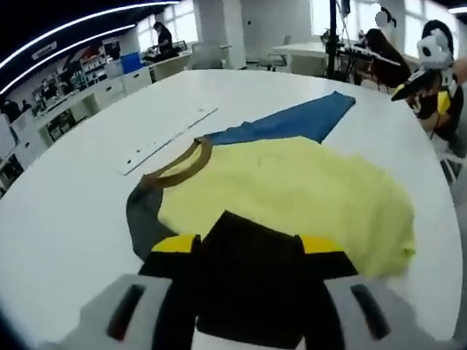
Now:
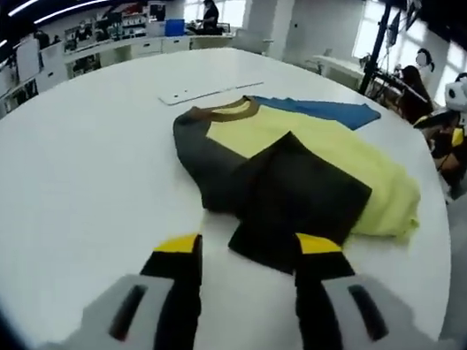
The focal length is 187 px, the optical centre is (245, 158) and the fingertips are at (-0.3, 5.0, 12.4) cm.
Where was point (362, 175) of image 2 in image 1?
[339, 214]
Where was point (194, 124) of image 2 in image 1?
[147, 197]
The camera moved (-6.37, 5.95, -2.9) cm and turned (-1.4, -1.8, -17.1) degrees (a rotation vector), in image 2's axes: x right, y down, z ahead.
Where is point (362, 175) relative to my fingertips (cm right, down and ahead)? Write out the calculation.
In image 1: (339, 214)
Lens distortion: too large to triangulate
Depth by eye ~ 18.0 cm
Right of the camera ~ 13.0 cm
Down from the camera ~ 1.9 cm
From the fingertips = (right, down, depth) - fingertips = (13.0, 1.9, 18.0) - (-0.3, 5.0, 12.4) = (13.3, -3.1, 5.6) cm
Would the fingertips close on that exact spot? no
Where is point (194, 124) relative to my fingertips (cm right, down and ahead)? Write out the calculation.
In image 1: (147, 197)
Lens distortion: too large to triangulate
Depth by eye ~ 26.4 cm
Right of the camera ~ -7.6 cm
Down from the camera ~ -5.0 cm
From the fingertips = (right, down, depth) - fingertips = (-7.6, -5.0, 26.4) - (-0.3, 5.0, 12.4) = (-7.3, -10.0, 14.0) cm
Would the fingertips close on that exact spot? no
